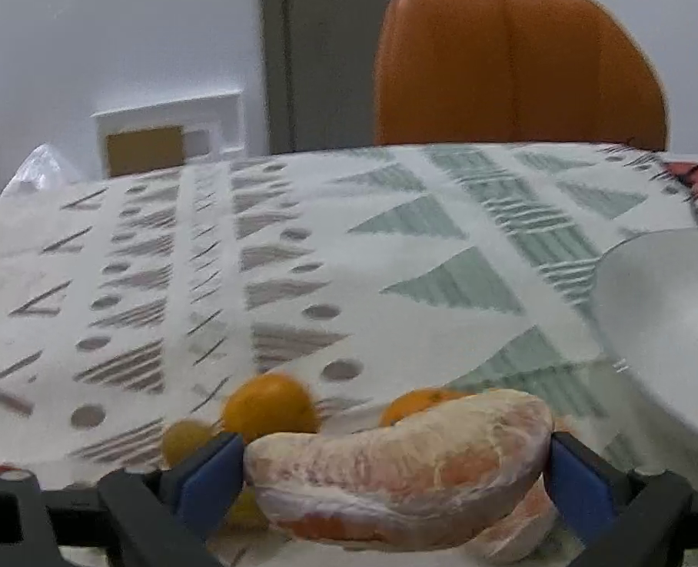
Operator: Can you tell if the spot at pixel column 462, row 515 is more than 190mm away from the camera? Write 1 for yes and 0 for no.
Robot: 0
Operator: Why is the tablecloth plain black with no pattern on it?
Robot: The tablecloth is not plain black; it is white with a printed geometric pattern.
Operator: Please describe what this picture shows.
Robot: A gripper holds a peeled piece of citrus fruit above a table covered with a patterned cloth, with other fruit and a white dish nearby and a chair in the background.
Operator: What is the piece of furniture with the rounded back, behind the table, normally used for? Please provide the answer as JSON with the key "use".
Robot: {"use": "sitting"}
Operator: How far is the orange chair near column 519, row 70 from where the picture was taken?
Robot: roughly 788mm
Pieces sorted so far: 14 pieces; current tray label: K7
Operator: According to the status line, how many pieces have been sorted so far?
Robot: 14 pieces
